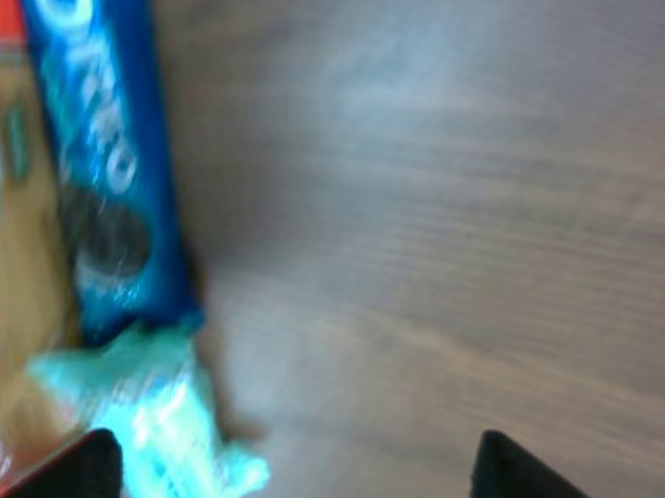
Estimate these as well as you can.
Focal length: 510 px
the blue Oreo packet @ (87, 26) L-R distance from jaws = left 7.3 cm
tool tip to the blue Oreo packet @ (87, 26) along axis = 13.4 cm
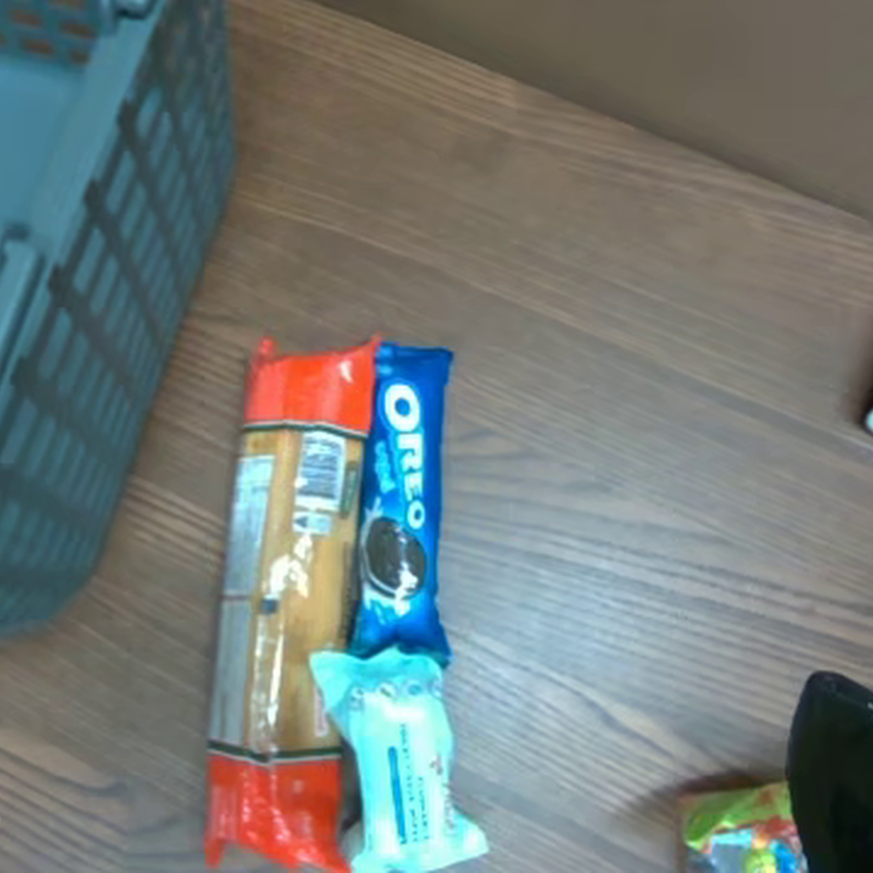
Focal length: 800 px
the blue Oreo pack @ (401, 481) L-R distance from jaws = right 2.2 cm
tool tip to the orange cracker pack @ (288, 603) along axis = 27.7 cm
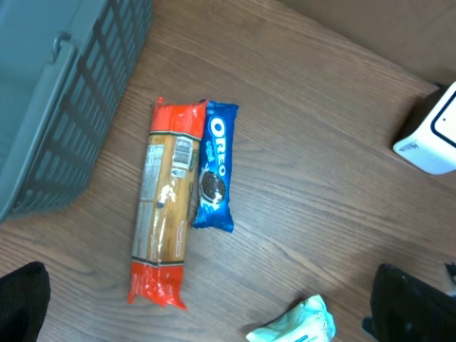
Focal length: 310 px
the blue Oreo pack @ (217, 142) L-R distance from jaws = right 1.5 cm
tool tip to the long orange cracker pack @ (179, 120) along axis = 35.9 cm
